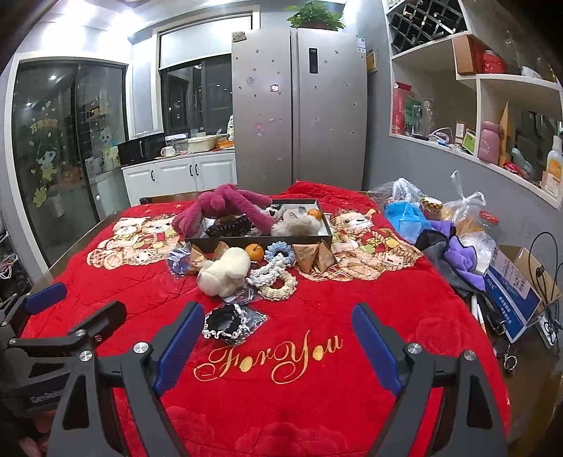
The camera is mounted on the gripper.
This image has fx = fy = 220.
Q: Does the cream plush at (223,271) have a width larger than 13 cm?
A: No.
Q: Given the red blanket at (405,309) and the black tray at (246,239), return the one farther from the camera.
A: black tray
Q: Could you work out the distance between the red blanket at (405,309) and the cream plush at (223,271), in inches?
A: 11.8
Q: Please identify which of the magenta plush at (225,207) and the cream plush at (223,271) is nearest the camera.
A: cream plush
